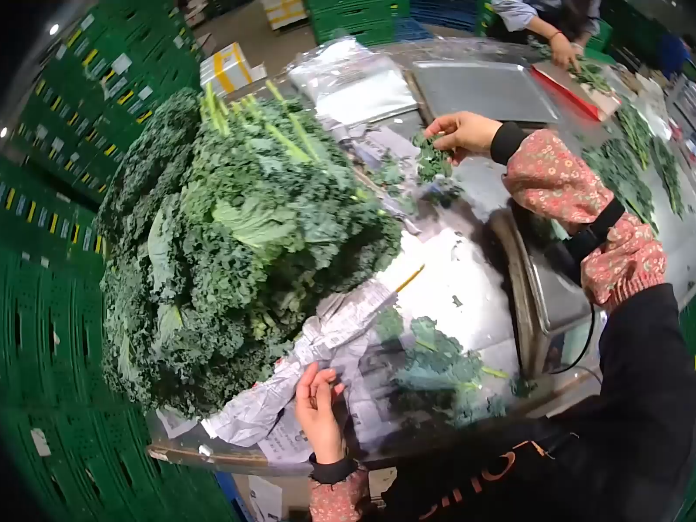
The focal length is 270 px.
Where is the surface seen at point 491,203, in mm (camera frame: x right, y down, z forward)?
(313, -131, 521)

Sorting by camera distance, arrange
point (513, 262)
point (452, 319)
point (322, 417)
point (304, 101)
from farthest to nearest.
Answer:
point (304, 101), point (452, 319), point (513, 262), point (322, 417)

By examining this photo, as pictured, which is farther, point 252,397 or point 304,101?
point 304,101

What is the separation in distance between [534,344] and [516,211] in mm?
239

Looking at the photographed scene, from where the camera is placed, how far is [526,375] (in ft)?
1.288

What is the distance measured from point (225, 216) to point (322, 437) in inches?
11.95

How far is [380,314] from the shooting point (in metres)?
0.467

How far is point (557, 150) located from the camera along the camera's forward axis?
0.203 m

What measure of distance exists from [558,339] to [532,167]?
1.107 feet

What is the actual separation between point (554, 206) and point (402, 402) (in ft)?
1.338

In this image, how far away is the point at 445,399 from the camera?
41.6cm

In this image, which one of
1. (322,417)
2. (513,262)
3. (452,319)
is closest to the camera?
(322,417)

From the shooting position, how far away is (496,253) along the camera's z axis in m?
0.487

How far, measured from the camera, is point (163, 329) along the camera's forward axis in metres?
0.288

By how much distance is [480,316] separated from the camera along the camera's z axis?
46.3cm

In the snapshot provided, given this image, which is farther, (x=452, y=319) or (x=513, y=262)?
(x=452, y=319)

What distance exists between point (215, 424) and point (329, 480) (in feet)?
0.921

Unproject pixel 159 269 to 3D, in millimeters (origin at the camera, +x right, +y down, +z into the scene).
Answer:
(-242, 9, 280)

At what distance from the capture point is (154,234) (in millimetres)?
299

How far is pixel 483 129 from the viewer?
27.2 centimetres

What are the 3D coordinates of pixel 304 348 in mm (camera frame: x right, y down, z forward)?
(-74, 145, 429)

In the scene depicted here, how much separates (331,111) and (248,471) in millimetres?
871
